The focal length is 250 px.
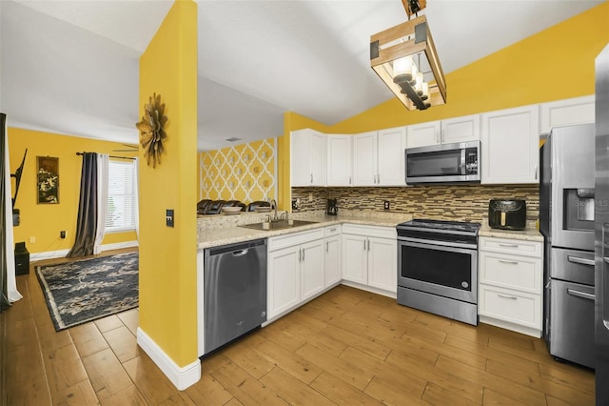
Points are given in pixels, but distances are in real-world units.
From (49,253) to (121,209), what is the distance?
4.64ft

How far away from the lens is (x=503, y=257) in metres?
2.26

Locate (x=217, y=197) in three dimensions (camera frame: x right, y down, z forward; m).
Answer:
(-2.28, -0.14, 6.57)

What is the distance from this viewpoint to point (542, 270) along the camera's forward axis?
2.09 metres

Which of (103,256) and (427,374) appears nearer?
(427,374)

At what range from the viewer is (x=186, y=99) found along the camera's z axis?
1610mm

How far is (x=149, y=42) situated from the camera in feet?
6.49

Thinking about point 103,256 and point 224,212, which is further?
point 103,256

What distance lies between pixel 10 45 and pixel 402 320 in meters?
4.10

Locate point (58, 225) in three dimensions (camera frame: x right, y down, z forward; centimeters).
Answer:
(-460, 42, 470)

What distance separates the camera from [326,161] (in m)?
3.56

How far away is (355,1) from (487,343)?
2.95 meters

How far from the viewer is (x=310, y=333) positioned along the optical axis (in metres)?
2.27

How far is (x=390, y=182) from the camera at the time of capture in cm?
314

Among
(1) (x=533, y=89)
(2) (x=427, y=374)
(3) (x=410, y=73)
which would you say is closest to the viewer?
(3) (x=410, y=73)

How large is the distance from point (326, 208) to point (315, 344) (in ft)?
7.60

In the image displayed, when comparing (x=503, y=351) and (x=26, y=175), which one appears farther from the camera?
(x=26, y=175)

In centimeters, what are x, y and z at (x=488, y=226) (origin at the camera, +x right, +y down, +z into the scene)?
(195, 25, 266)

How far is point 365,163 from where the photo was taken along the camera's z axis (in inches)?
133

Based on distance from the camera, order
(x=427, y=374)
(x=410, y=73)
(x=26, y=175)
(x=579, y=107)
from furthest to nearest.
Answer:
(x=26, y=175) > (x=579, y=107) > (x=427, y=374) > (x=410, y=73)

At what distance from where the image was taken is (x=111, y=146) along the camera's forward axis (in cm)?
530

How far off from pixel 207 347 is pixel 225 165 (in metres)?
5.06

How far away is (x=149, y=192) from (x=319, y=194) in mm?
2500
